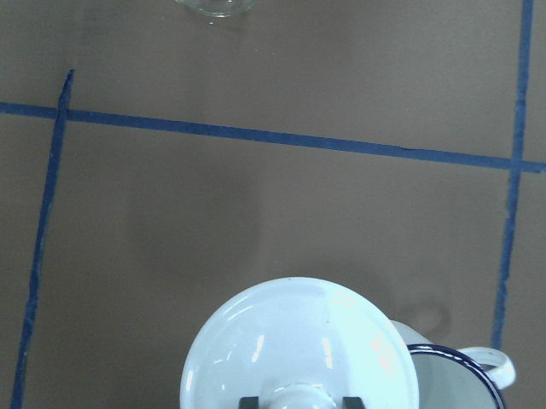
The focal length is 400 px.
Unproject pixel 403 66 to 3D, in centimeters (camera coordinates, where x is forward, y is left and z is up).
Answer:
(34.7, -11.5, 12.3)

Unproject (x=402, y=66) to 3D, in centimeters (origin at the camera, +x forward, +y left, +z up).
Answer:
(34.7, -11.3, 12.2)

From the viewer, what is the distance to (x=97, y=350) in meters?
0.331

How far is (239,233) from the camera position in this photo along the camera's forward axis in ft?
1.105

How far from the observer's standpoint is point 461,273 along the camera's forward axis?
0.339 meters

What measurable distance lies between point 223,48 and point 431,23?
0.184 metres

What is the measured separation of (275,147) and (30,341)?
10.36 inches

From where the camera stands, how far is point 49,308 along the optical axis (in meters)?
0.336

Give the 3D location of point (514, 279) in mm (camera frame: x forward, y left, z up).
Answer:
(340, -208, -64)

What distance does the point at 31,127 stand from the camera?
0.342 meters

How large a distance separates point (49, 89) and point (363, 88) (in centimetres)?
27.3

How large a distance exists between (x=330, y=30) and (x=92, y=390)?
1.210 ft

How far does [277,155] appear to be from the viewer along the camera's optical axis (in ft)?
1.116

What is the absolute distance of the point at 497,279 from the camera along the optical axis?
339mm

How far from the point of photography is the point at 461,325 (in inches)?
13.30

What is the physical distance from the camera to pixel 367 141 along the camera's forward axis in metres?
0.343

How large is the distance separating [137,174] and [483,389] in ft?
0.977

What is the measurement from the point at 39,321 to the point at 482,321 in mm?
377
